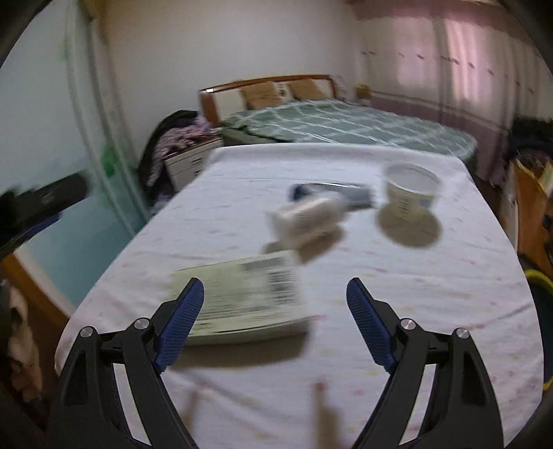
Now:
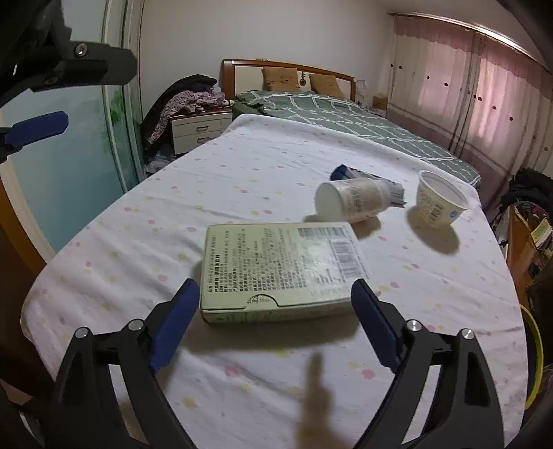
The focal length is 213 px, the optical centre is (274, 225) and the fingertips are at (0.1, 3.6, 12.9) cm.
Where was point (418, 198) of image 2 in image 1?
[388, 193]
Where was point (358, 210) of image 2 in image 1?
[308, 231]
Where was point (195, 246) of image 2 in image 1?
[173, 288]
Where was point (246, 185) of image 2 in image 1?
[216, 225]
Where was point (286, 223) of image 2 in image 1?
[234, 261]
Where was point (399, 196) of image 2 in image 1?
[364, 198]
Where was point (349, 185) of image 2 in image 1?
[295, 209]
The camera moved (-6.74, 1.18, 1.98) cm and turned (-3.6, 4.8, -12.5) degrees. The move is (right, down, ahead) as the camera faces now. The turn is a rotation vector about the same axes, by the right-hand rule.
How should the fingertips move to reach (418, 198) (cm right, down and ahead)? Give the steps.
Same point in image 1: (388, 193)
Lens distortion: too large to triangulate
Depth ≈ 24.9 cm
Right of the camera ≈ 20.5 cm
Down from the camera ≈ -3.9 cm
From the fingertips = (right, down, depth) − fingertips = (20.5, -3.9, 24.9) − (0.1, 3.6, 12.9) = (20.4, -7.5, 12.0) cm
Would closing now pinch that exact spot? no
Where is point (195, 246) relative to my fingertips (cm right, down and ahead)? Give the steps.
Same point in image 1: (173, 288)
Lens distortion: too large to triangulate
Depth ≈ 18.2 cm
Right of the camera ≈ -7.1 cm
Down from the camera ≈ 1.8 cm
From the fingertips = (right, down, depth) − fingertips = (-7.1, 1.8, 18.2) − (0.1, 3.6, 12.9) = (-7.2, -1.8, 5.3) cm
Would closing now pinch that exact spot? no
